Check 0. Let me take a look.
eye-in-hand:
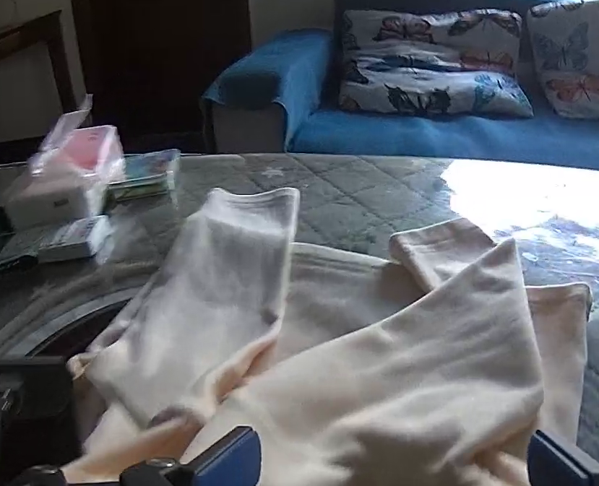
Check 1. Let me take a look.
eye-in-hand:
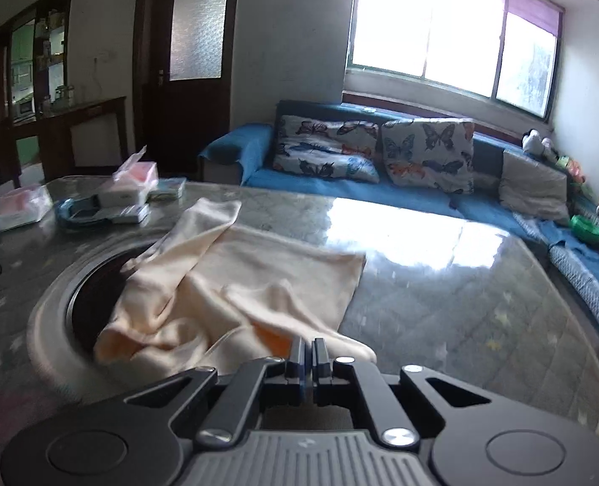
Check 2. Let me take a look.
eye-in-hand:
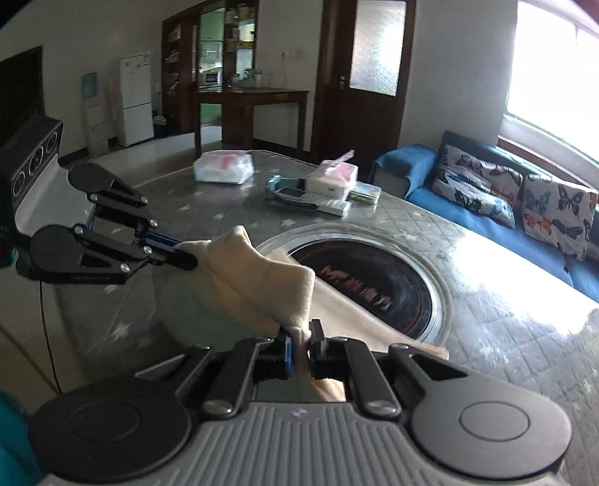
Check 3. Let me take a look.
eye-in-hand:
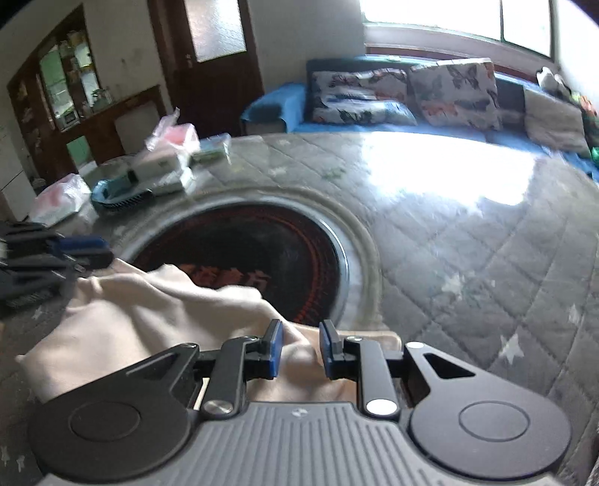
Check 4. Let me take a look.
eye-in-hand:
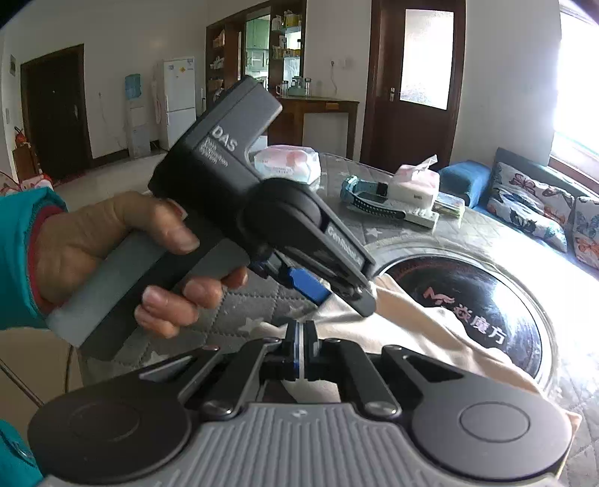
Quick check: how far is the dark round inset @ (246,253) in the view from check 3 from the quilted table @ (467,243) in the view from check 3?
21.4 centimeters
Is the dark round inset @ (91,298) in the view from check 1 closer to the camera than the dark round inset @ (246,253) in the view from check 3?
no
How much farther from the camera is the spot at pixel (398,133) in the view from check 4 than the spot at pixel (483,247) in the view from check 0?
198.2 centimeters
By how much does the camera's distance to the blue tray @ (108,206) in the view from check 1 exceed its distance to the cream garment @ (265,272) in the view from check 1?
10.8 centimeters
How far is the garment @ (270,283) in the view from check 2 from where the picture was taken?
15.9 centimeters
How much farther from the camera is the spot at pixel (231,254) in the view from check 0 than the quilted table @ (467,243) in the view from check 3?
14.2 centimeters
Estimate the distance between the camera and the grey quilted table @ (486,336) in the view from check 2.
32.1 centimeters
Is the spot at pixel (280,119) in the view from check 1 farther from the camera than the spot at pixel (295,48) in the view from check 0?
yes
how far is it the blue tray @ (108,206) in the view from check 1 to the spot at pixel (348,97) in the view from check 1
208.8 centimeters
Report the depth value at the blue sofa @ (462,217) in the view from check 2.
132.8 centimeters
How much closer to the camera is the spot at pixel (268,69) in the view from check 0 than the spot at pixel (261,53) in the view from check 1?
48.4 centimeters
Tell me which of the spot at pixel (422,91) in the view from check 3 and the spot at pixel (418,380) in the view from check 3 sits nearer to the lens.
the spot at pixel (418,380) in the view from check 3
